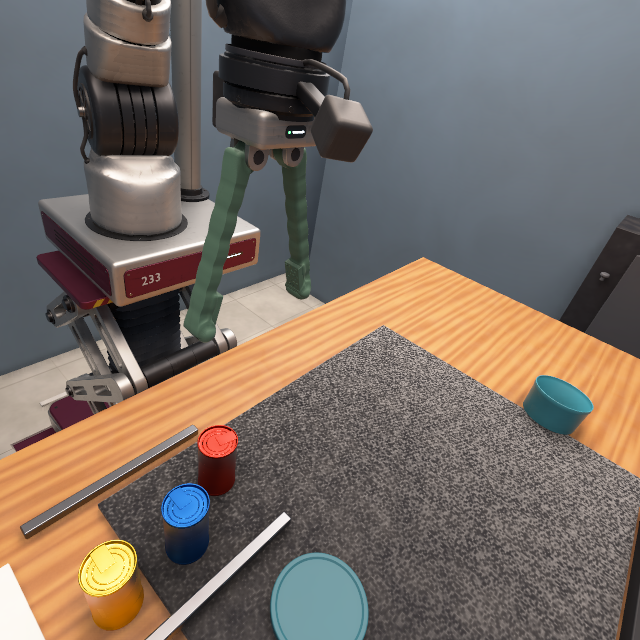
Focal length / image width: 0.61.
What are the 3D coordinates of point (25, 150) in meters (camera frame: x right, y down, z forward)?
(-0.919, -0.529, 1.252)

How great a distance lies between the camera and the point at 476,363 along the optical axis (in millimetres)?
846

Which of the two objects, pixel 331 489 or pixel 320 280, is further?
pixel 320 280

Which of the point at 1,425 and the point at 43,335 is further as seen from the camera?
the point at 43,335

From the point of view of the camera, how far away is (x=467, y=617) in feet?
1.451

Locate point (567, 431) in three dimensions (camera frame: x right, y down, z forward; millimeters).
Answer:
(430, 194, 696)

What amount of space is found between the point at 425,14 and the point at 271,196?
1.039 meters

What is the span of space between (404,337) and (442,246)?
1.008 metres

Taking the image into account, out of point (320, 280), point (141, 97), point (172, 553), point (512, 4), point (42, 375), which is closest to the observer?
point (172, 553)

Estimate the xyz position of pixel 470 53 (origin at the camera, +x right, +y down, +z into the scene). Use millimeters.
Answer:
(536, -948, 1427)

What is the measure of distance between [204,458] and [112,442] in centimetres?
17.4

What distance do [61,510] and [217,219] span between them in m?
0.408

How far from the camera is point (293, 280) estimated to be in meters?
0.380

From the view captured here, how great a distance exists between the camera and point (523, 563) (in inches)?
19.79

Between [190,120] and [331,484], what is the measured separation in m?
0.692

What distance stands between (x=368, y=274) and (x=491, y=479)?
1.535 metres

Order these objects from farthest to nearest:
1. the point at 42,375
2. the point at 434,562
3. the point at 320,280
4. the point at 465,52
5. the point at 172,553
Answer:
the point at 320,280, the point at 42,375, the point at 465,52, the point at 434,562, the point at 172,553

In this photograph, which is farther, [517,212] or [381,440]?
[517,212]

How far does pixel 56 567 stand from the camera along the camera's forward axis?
0.424m

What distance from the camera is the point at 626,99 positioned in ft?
3.937

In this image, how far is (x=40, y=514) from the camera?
1.485 feet

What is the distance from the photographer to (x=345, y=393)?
0.697m

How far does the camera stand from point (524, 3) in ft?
4.202
